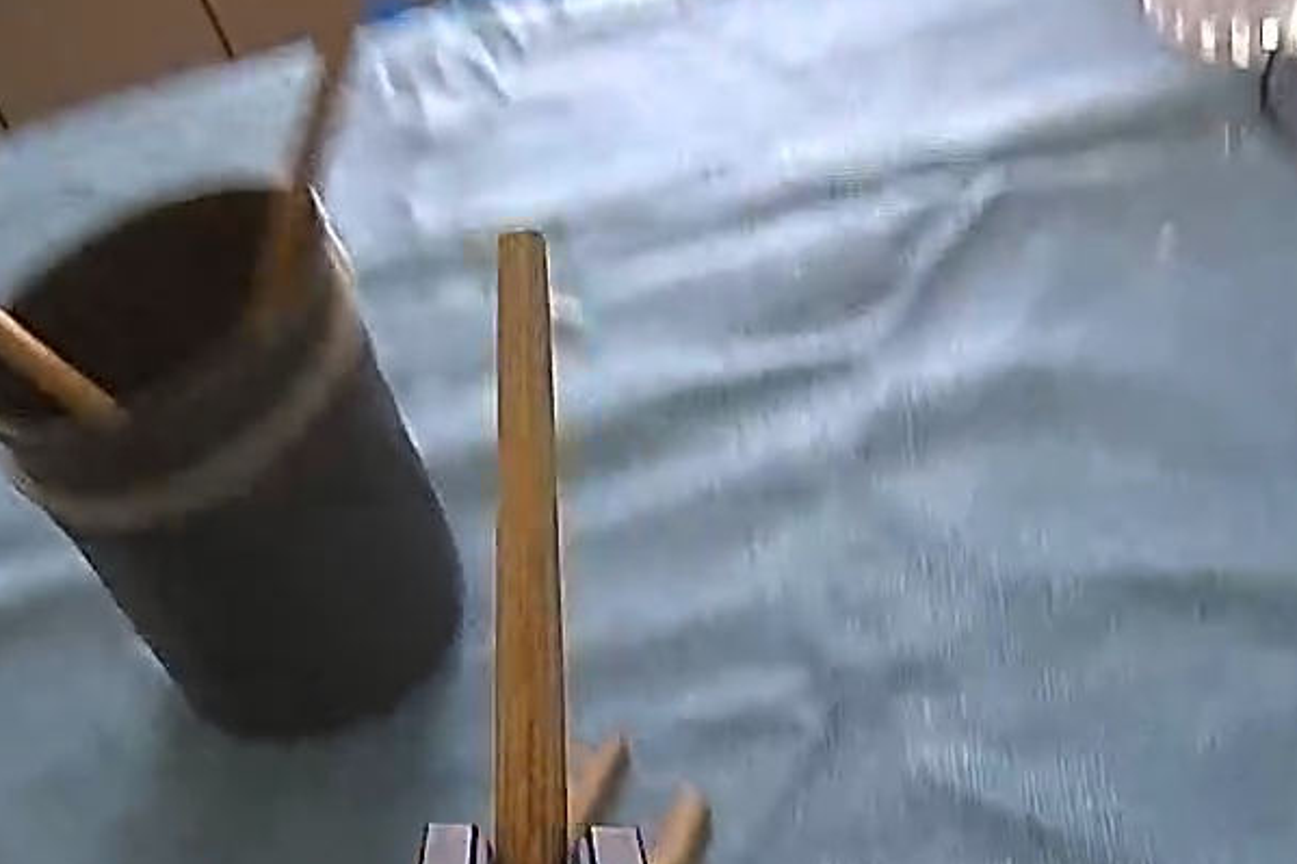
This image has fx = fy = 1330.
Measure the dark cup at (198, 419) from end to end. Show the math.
Physical size ≈ 12.3 cm
Edges: (104, 231), (351, 724)
Size in pixels = √((351 - 104)² + (724 - 231)²) = 551 px
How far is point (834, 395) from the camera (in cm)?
32.1
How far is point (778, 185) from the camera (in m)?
0.394
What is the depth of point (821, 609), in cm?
27.7
